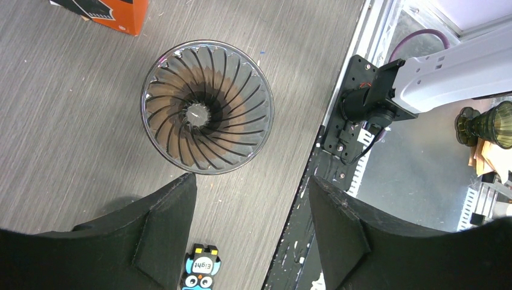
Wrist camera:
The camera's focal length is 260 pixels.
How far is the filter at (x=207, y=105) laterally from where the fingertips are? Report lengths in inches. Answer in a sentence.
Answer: The TCP must translate sideways to align with the filter at (x=207, y=105), by 1.9 in to the left.
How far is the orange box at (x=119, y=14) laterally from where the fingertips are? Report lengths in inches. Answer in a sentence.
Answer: The TCP must translate sideways to align with the orange box at (x=119, y=14), by 6.4 in to the left.
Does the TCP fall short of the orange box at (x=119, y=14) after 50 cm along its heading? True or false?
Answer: false
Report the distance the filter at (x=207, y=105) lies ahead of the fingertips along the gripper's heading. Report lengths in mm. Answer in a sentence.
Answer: The axial distance from the jaws to the filter at (x=207, y=105) is 130 mm.
